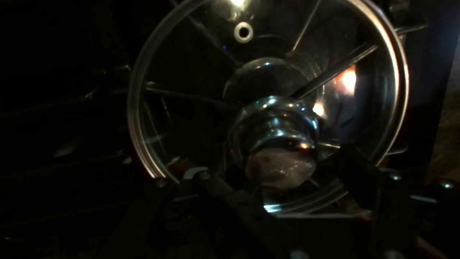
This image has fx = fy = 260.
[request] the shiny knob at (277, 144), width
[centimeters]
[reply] Best guess: 5.6 centimeters.
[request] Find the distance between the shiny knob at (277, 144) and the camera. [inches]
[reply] It's about 6.0 inches away.
